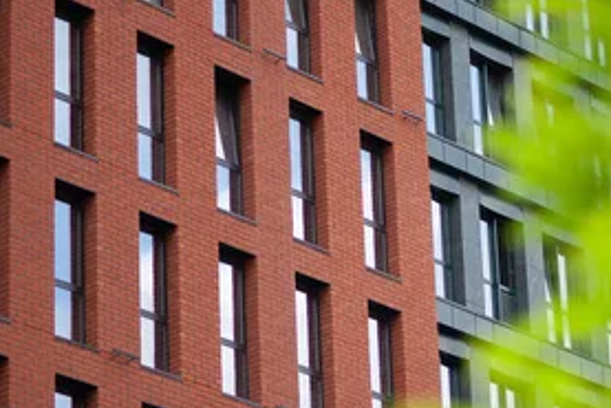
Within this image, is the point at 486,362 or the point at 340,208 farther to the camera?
the point at 340,208

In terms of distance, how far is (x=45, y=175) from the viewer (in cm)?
6200

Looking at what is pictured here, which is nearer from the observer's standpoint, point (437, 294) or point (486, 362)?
point (486, 362)

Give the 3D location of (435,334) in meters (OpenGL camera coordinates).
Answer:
(2.13, -2.13, -71.64)

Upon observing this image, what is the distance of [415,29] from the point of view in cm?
7515

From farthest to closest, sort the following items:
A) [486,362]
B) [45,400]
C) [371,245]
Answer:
[371,245], [45,400], [486,362]

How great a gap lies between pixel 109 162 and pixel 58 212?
1536 millimetres

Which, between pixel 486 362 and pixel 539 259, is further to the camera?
pixel 539 259

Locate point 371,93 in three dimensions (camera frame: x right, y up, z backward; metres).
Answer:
(1.11, 1.85, -73.57)

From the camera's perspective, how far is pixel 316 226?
6972cm

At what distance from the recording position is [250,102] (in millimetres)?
68599

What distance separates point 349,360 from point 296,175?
3.31 metres

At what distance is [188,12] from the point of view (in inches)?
2670

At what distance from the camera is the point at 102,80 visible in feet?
212

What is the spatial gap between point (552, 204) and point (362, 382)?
56.7 meters

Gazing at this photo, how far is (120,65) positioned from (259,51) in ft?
14.6

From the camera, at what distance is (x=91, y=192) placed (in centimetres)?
6321

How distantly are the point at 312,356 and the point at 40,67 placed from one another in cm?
775

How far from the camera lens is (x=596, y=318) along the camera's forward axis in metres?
10.6

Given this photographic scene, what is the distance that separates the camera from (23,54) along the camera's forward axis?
62803 millimetres

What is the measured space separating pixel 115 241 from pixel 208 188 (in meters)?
3.44

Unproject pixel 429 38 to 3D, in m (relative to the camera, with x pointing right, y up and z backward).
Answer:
(2.17, 2.90, -76.94)

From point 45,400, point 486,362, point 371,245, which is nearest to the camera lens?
point 486,362
